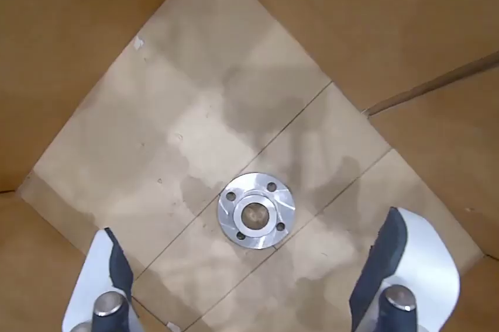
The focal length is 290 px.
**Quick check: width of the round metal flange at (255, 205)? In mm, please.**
I'd put it at 57 mm.

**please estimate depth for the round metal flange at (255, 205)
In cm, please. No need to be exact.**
It's 21 cm away.

